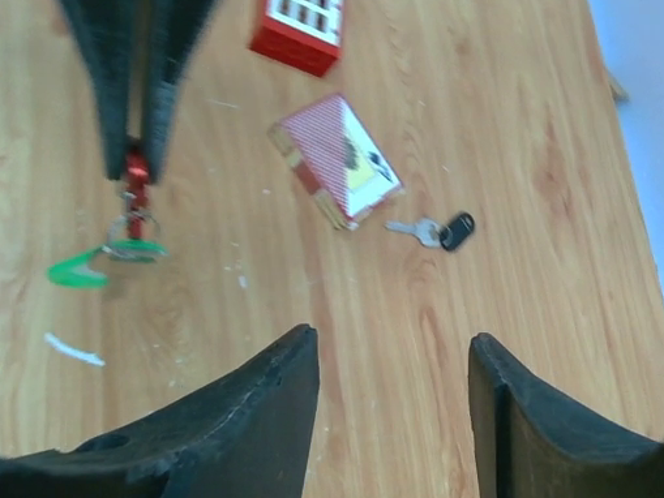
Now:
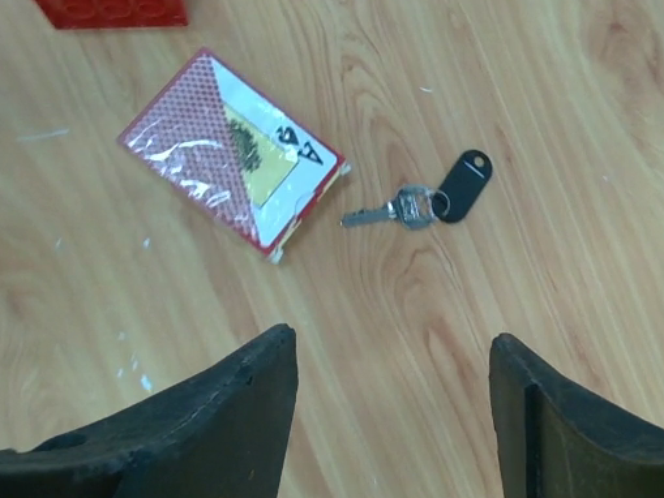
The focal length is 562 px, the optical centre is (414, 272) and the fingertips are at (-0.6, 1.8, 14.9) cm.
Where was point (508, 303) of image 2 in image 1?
[472, 313]
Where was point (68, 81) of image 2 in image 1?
[246, 80]
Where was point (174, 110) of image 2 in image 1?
[312, 119]
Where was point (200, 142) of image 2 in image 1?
[325, 142]
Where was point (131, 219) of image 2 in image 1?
[261, 174]
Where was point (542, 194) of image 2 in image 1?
[499, 254]
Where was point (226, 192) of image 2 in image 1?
[334, 176]
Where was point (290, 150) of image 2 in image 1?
[374, 167]
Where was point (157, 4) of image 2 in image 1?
[317, 58]
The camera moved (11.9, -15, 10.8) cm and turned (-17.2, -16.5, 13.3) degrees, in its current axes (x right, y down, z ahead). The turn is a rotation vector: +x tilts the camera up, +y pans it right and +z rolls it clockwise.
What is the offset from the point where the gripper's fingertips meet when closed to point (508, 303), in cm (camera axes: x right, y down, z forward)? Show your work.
In image 1: (472, 313)
Lens distortion: small
Corrected for the turn = (472, 313) rotated by (17.2, 16.5, -13.3) degrees = (638, 102)
Parallax in y = 102 − 303 = -201 px
Pixels from centre = 102 − 272 = -170 px
Depth = (focal length × move down − pixels from centre × move ahead) / parallax = (562 × (-15) − (-170) × 10.8) / (-201) = (-8430 − (-1836)) / (-201) = -6594 / (-201) = 32.8 cm
Right of the camera = (x − centre x) × depth / focal length = (508 − 414) × 32.8 / 562 = 5.5 cm
Down from the camera = (y − centre y) × depth / focal length = (303 − 272) × 32.8 / 562 = 1.8 cm
Offset = (right, down, depth) − fingertips = (5.5, 1.8, 32.8) − (-0.6, 1.8, 14.9) = (6.1, 0.0, 17.9) cm
Between the fingers? no
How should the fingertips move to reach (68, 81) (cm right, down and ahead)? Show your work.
In image 1: (246, 80)
Lens distortion: small
Corrected for the turn = (246, 80) rotated by (17.2, 16.5, -13.3) degrees = (337, -85)
Parallax in x = 337 − 68 = 269 px
Pixels from centre = 337 − 414 = -77 px
Depth = (focal length × move right − pixels from centre × move ahead) / parallax = (562 × 11.9 − (-77) × 10.8) / 269 = (6687.8 − (-831.6)) / 269 = 7519.4 / 269 = 28.0 cm
Right of the camera ≈ -17.5 cm
Down from the camera ≈ -9.6 cm
Offset = (right, down, depth) − fingertips = (-17.5, -9.6, 28.0) − (-0.6, 1.8, 14.9) = (-16.9, -11.4, 13.1) cm
Between the fingers? no
